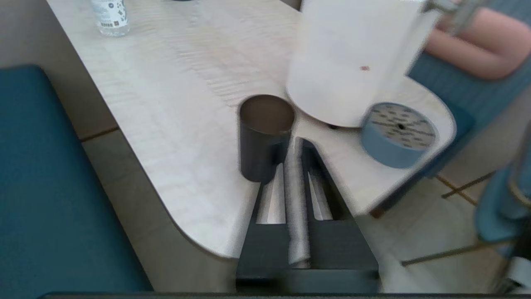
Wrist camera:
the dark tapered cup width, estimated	2.7 inches
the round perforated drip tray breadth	4.4 inches
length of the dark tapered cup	5.0 inches
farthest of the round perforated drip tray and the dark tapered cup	The round perforated drip tray
